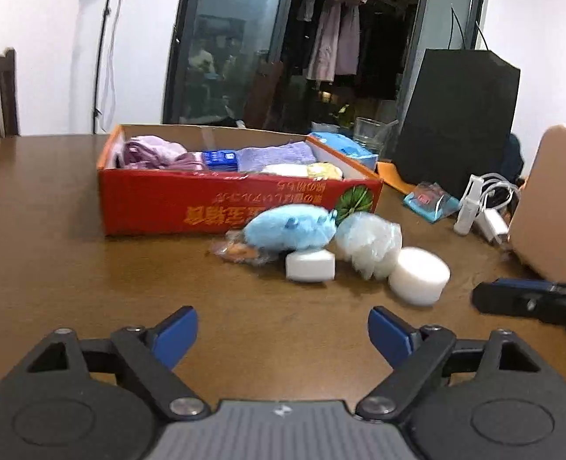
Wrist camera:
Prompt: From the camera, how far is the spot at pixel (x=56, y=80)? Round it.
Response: It's about 4 ft away.

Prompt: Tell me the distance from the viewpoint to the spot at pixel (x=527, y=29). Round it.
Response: Roughly 6 ft.

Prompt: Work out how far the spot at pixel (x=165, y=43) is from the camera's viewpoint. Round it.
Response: Close to 5 ft.

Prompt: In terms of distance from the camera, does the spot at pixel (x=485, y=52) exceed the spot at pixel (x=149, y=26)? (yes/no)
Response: no

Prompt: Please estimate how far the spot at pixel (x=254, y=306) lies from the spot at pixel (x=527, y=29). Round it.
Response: Looks like 10 ft.

